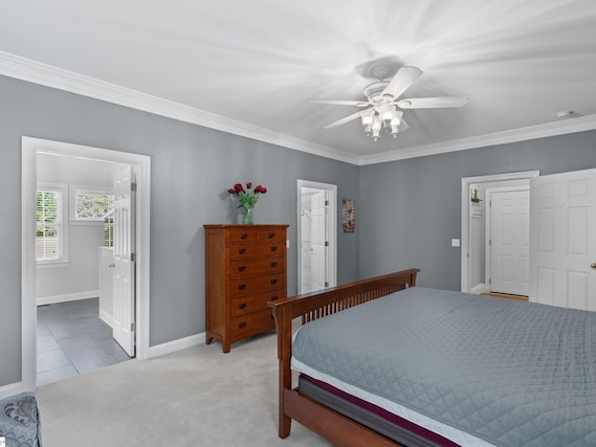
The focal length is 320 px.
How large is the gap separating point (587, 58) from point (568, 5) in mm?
841

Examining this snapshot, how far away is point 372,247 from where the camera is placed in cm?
568

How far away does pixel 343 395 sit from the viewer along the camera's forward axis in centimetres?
178

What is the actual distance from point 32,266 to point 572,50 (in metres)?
4.43

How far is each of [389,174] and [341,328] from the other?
4019 mm

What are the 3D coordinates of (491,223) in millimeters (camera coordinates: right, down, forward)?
(3856, 1, 6273)

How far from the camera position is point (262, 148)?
433 centimetres

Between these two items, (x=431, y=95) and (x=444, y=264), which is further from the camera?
(x=444, y=264)

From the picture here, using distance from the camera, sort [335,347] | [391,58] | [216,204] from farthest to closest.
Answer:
[216,204] → [391,58] → [335,347]

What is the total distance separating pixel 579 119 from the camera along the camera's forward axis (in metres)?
3.63

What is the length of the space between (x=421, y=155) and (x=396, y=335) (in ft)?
12.9

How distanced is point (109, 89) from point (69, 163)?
3.41m

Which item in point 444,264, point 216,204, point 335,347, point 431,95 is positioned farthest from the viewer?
point 444,264

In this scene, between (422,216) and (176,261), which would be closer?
(176,261)

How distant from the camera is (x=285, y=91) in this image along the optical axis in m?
3.04

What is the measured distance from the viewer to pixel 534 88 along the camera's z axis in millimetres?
2877

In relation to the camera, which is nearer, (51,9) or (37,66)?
(51,9)

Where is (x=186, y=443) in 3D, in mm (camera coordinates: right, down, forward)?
(-685, 1365, 2032)

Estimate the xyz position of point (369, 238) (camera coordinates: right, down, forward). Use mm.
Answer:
(1282, 263, 5732)

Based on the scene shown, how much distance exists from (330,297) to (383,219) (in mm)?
3449

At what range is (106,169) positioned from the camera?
5.94 m

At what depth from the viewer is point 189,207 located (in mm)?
3612

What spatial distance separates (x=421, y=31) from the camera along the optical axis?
2.06 meters
